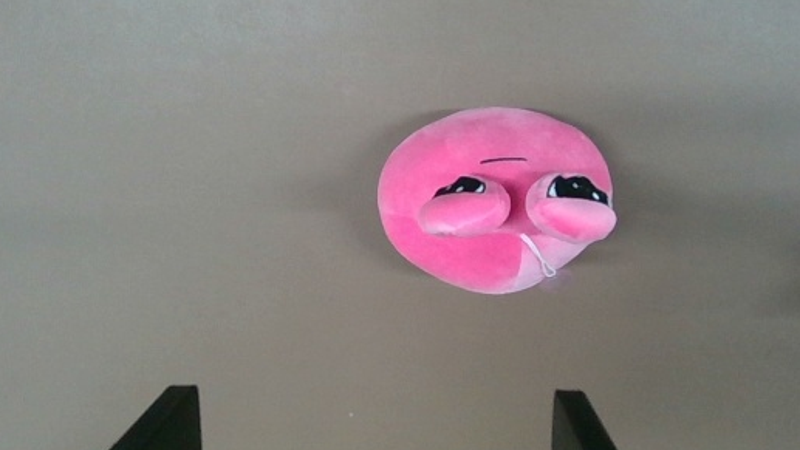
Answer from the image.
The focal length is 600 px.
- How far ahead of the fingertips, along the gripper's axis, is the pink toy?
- Approx. 0.227 m
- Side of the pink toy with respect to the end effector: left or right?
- Right
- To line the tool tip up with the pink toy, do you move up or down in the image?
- Up
